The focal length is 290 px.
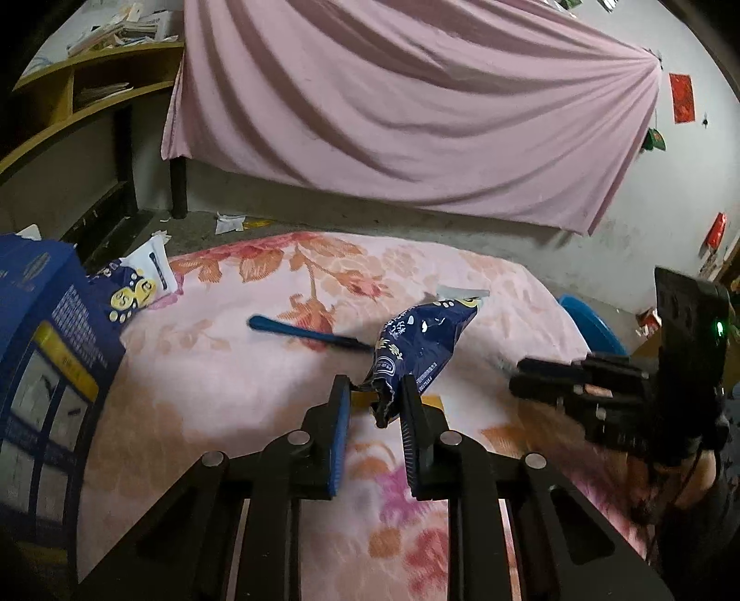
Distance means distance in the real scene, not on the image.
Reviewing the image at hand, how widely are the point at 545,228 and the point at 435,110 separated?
810mm

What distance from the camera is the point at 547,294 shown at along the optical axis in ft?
0.979

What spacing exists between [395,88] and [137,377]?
0.939 m

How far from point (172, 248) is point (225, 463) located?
1.040m

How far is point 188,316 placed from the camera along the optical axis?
0.151 m

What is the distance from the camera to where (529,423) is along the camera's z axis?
0.164 m

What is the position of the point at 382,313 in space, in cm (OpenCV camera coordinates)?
(0.9, 0.2, 20.9)

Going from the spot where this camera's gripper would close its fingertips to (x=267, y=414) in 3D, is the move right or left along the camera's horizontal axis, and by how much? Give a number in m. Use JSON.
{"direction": "left", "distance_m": 0.048}

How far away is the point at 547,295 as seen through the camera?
0.973 feet

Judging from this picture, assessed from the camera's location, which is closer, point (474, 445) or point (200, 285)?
point (474, 445)

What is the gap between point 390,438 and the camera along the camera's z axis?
5.11 inches

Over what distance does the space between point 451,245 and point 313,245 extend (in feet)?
3.629

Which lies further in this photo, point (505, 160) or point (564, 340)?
point (505, 160)

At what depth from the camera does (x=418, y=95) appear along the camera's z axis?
0.696 meters

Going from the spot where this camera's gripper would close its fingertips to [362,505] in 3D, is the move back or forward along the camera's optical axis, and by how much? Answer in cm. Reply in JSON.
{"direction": "back", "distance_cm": 2.8}

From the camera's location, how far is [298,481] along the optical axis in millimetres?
66

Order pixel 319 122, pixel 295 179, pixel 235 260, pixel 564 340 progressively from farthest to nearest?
pixel 295 179, pixel 319 122, pixel 564 340, pixel 235 260

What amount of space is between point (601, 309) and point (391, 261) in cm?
202.4

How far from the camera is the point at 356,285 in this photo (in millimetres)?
219

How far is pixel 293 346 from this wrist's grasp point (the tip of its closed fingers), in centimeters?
5.6

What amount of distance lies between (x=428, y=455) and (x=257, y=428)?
0.079 meters

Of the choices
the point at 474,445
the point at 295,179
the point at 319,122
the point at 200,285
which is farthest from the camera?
the point at 295,179

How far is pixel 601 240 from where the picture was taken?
1.199 m

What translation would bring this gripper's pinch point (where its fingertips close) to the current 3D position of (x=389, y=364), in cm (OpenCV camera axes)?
(0.9, -1.0, 0.0)

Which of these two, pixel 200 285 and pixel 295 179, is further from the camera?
pixel 295 179

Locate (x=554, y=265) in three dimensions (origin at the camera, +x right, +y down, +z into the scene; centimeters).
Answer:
(102.3, -25.6, 133.8)

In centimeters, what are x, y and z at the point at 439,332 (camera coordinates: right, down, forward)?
(4.2, 1.3, 16.9)
